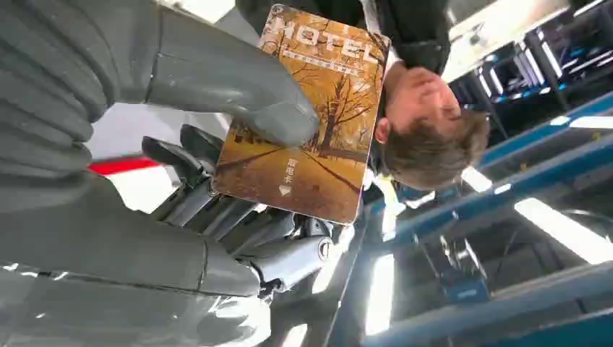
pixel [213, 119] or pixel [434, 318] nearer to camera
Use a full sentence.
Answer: Of pixel [213, 119] and pixel [434, 318], nearest the camera position is pixel [213, 119].
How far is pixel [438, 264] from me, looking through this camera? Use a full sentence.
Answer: The z-distance from the camera to pixel [438, 264] is 205 centimetres.
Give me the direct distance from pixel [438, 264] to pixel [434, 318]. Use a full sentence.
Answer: The distance from pixel [438, 264] to pixel [434, 318] is 39 centimetres.
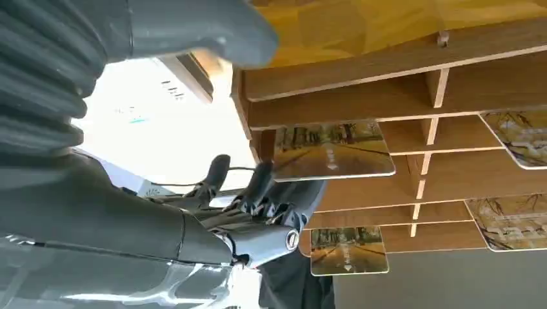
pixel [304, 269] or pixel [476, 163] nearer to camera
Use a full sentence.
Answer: Of pixel [304, 269] and pixel [476, 163], nearest the camera position is pixel [476, 163].
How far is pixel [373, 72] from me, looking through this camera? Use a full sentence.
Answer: The z-distance from the camera to pixel [373, 72] is 13 centimetres.
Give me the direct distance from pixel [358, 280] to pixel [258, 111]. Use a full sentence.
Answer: The distance from pixel [358, 280] to pixel [258, 111] is 29 centimetres.
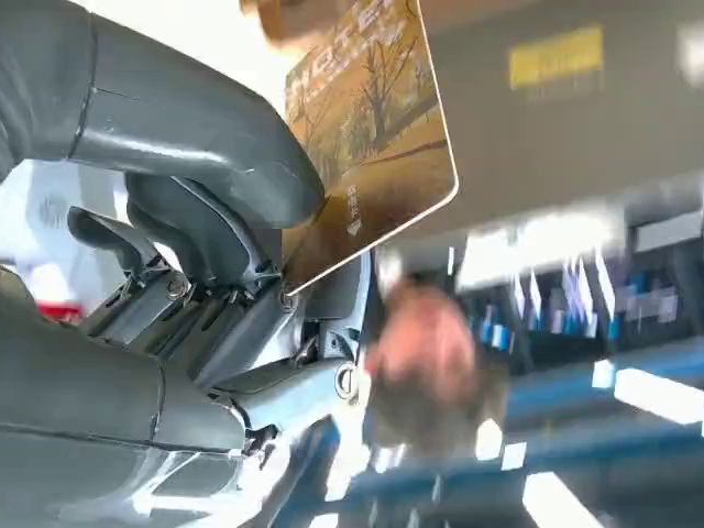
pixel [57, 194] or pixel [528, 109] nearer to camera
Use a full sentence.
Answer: Of pixel [57, 194] and pixel [528, 109], nearest the camera position is pixel [528, 109].
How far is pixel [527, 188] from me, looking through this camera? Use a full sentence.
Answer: The z-distance from the camera to pixel [527, 188] is 36 centimetres.
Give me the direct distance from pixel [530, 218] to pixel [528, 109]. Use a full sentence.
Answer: The distance from pixel [530, 218] to pixel [528, 109] is 10 centimetres.
